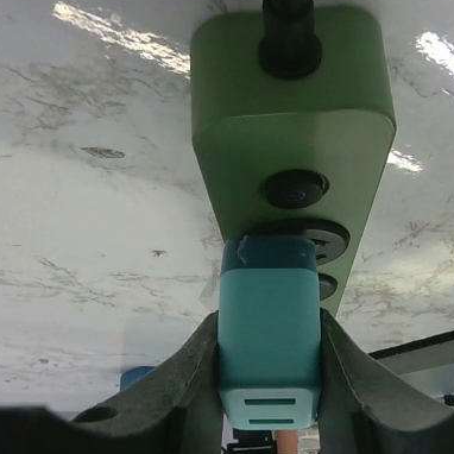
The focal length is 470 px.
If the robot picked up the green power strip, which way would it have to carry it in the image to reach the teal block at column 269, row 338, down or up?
down
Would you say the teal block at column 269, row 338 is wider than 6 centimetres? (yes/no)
No.
